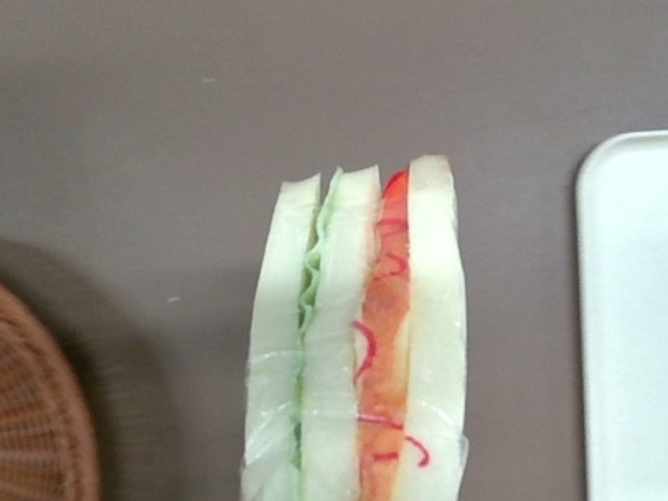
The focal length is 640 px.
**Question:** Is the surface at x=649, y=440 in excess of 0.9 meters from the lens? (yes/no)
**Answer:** No.

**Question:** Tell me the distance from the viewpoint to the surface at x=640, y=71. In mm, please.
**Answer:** 378 millimeters from the camera.

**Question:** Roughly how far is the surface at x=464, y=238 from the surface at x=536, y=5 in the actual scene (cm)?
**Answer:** Somewhere around 14.6 centimeters.

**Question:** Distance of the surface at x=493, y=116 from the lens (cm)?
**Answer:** That's 39.3 centimeters.

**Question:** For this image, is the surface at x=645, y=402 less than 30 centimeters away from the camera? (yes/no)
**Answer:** No.

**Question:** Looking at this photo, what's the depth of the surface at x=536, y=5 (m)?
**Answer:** I'd estimate 0.388 meters.

